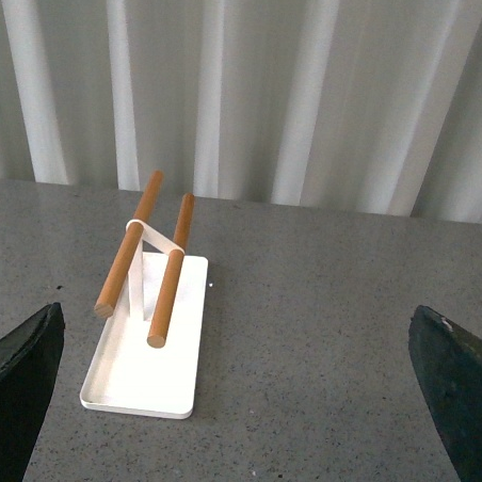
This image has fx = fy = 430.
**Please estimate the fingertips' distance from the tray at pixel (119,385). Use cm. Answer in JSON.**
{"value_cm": 34.1}

